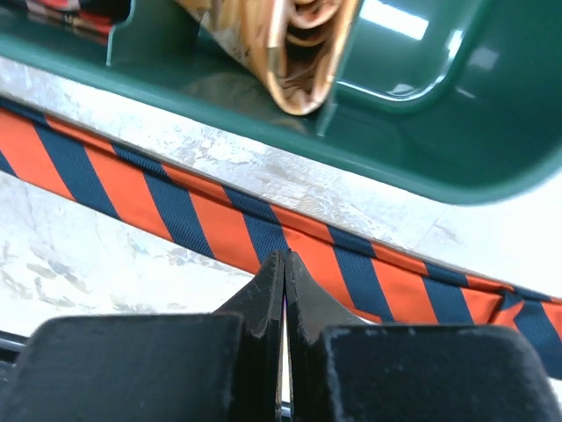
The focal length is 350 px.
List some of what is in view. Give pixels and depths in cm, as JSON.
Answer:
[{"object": "gold coil", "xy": [299, 44], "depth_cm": 11.8}]

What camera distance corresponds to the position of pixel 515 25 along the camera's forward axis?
0.123 meters

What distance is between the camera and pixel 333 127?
0.344 ft

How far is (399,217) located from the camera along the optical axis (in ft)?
0.631

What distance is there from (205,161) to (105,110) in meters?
0.055

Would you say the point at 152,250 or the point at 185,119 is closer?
the point at 185,119

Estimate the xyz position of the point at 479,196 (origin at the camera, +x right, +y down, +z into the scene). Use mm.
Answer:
(54, -6, 96)

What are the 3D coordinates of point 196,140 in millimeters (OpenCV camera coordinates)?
(-47, -39, 178)

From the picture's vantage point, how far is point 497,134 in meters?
0.110

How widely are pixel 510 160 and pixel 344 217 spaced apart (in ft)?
0.334

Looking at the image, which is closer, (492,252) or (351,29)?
(351,29)

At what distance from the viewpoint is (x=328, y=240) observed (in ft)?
0.646

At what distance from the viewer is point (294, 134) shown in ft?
0.307

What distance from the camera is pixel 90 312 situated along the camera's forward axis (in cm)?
23.7

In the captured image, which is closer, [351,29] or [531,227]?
[351,29]

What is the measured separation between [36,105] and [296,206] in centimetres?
14.3

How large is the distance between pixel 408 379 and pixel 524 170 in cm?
8.7

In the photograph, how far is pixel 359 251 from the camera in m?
0.200
